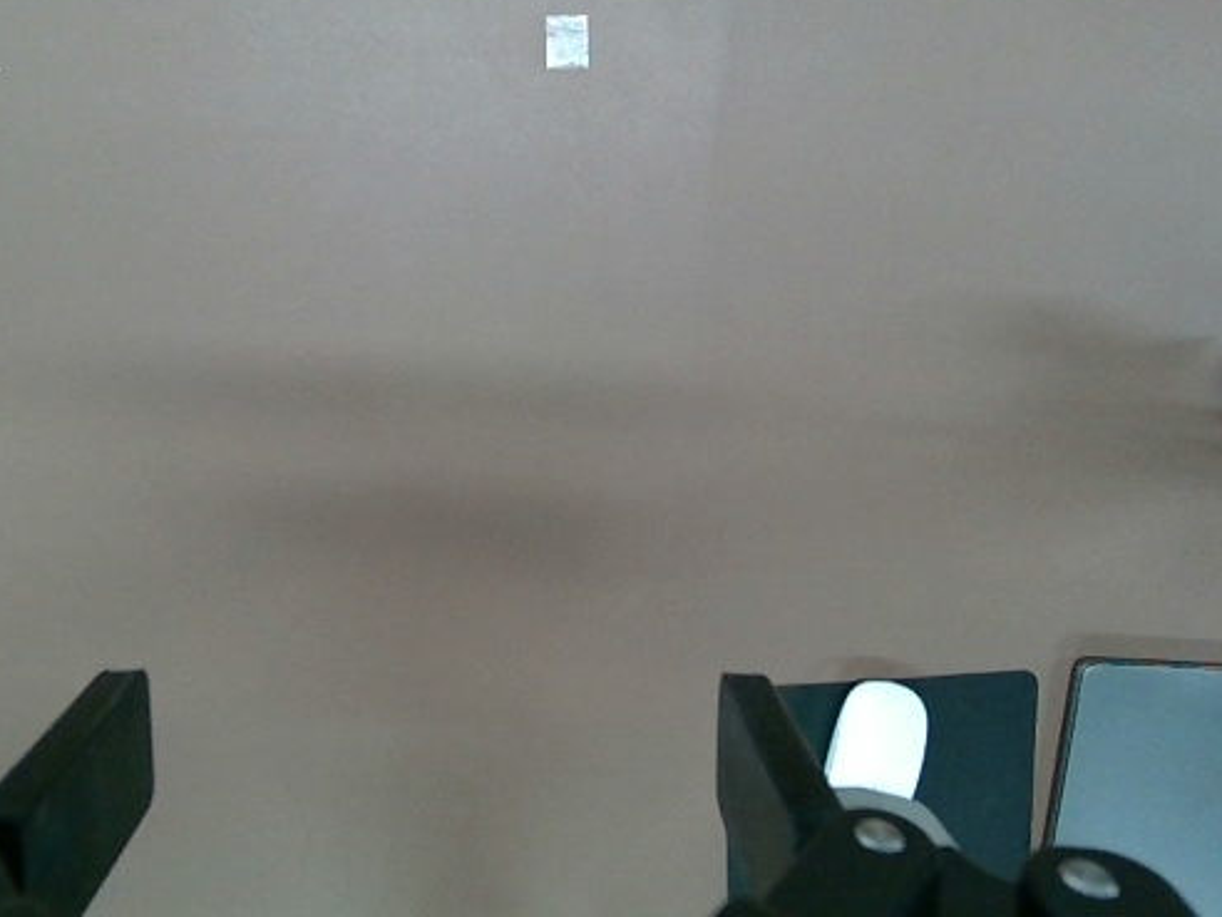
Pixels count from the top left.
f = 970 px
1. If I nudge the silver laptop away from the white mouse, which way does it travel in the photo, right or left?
right
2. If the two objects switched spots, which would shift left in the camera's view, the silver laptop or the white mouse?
the silver laptop
